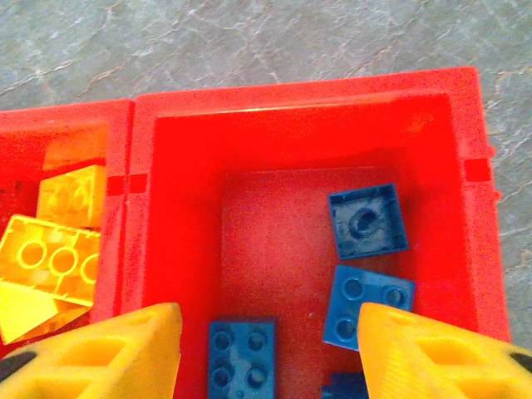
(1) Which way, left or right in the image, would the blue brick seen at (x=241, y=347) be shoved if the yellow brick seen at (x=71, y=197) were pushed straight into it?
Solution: Right.
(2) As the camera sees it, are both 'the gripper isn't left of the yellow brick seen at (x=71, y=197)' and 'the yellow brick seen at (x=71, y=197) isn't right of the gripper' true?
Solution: Yes.
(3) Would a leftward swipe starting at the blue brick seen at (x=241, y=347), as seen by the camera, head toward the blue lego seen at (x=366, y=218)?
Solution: No.
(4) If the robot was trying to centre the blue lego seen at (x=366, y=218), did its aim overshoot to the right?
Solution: No.
